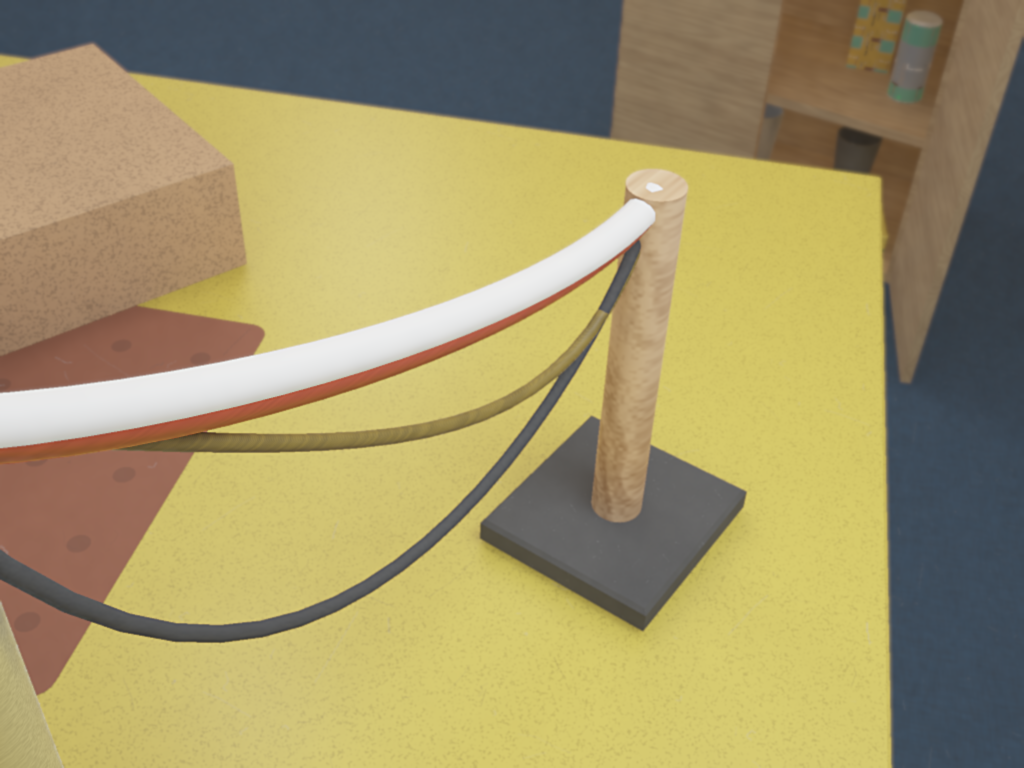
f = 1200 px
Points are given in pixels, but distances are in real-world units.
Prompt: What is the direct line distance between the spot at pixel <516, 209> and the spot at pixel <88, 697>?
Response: around 0.427 meters

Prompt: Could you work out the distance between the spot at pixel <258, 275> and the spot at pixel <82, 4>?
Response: around 2.286 meters

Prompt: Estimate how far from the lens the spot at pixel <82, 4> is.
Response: around 2.710 meters

